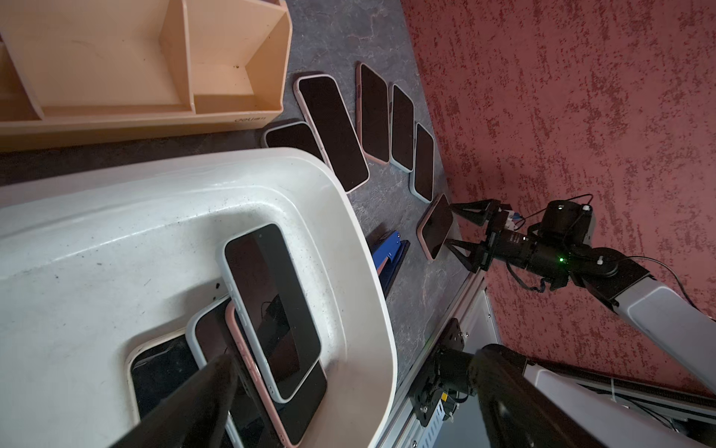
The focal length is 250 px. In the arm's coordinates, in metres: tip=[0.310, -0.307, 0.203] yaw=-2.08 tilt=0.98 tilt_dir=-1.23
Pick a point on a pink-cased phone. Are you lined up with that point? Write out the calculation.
Pink-cased phone: pixel (242, 346)
Spot straight below the gripper: (218, 317)
Error right in the picture: about 0.020 m
Error up in the picture: about -0.023 m
Picture right, in the arm's axes = (cos(yaw), sin(yaw)) = (cos(-2.08), sin(-2.08)) = (-0.487, -0.873)
Picture up, in the arm's axes = (-sin(yaw), cos(yaw)) = (0.873, -0.487)
Move = error right * picture right + error up * picture up = 0.020 * (-0.487, -0.873) + (-0.023) * (0.873, -0.487) = (-0.030, -0.006) m
Goal = tip + move = (0.310, -0.307) + (-0.030, -0.006) = (0.280, -0.313) m
Distance to move = sqrt((-0.030)^2 + (-0.006)^2) = 0.031 m
Lined up (within 0.02 m)? 0.031 >= 0.02, so no
